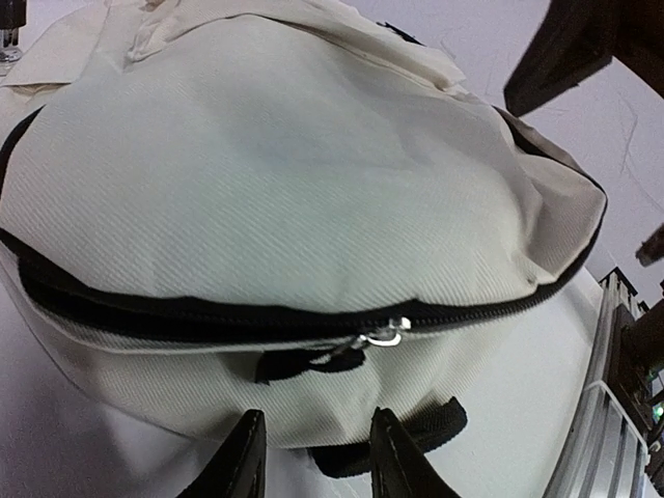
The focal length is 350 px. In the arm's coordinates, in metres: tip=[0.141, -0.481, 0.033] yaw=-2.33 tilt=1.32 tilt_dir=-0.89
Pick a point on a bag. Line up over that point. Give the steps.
Bag: at (291, 177)
Where the gripper would land: (315, 426)
Gap right in the image ≈ -0.035 m
Gap up in the image ≈ 0.026 m
Image right, in the arm's axes = (cos(yaw), sin(yaw)) = (cos(-2.33), sin(-2.33)) = (-0.688, -0.725)
Image up, in the arm's axes = (-sin(yaw), cos(yaw)) = (0.725, -0.688)
Move = gap right × image right + gap up × image up = -0.035 × (-0.688, -0.725) + 0.026 × (0.725, -0.688) = (0.043, 0.007) m
New position = tip + move = (0.141, -0.481) + (0.043, 0.007) = (0.184, -0.474) m
Distance to move = √(0.043² + 0.007²) = 0.044 m
Lined up to begin with (within 0.02 m)? 0.044 ≥ 0.02, so no
